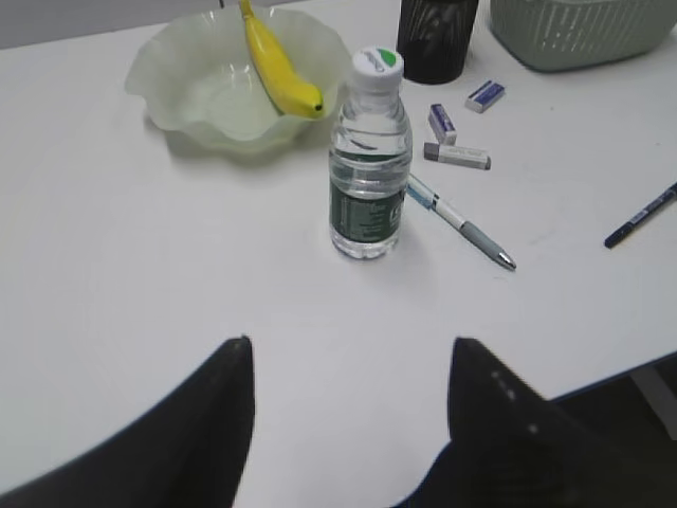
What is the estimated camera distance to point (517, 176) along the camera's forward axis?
0.487 meters

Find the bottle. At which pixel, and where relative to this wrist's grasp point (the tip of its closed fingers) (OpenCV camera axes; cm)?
(367, 170), offset (1.6, -7.7, 22.2)

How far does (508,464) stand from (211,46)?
0.560 metres

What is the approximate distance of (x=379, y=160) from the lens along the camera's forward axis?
13.25 inches

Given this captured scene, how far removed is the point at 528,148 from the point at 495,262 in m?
0.149

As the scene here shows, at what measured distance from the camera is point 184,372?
36.3 cm

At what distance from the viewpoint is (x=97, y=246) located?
430mm

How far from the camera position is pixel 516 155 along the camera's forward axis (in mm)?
505

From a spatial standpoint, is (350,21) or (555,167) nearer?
(555,167)

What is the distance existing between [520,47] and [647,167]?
19.3 centimetres

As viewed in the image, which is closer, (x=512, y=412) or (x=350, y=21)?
(x=512, y=412)

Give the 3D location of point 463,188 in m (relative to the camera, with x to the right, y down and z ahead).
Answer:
(0.114, -0.042, 0.475)

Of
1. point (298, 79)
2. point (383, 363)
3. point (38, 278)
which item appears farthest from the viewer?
point (298, 79)

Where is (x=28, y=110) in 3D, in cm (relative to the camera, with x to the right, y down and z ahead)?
(-31.7, -12.6, 53.6)

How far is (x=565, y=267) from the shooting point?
0.423 metres

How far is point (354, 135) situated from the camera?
330 millimetres

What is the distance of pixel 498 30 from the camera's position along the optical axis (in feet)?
2.042

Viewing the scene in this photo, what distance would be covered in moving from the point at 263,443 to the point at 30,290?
22.0 cm
